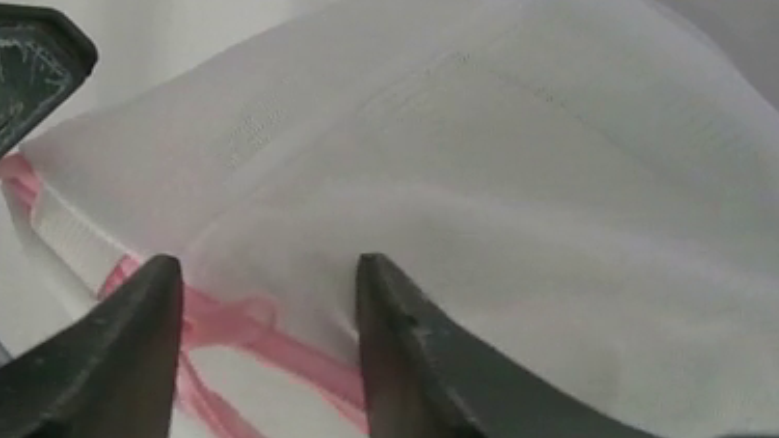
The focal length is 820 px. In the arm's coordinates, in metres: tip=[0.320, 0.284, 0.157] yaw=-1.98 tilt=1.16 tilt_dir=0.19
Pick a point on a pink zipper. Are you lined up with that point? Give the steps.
Pink zipper: at (227, 329)
Where the gripper would land if it went straight down: (268, 268)
Offset right in the picture ~ 0.004 m
Offset up in the picture ~ -0.009 m
Picture right, in the arm's axes = (cos(yaw), sin(yaw)) = (cos(-1.98), sin(-1.98)) = (-0.398, -0.917)
Picture up, in the arm's axes = (-sin(yaw), cos(yaw)) = (0.917, -0.398)
Move = offset right * picture right + offset up * picture up = 0.004 * (-0.398, -0.917) + (-0.009) * (0.917, -0.398) = (-0.010, 0.000) m
Goal = tip + move = (0.320, 0.284) + (-0.010, 0.000) = (0.310, 0.284) m
Length of the move = sqrt((-0.010)**2 + 0.000**2) = 0.010 m
Lined up (within 0.02 m)? 0.010 < 0.02, so yes
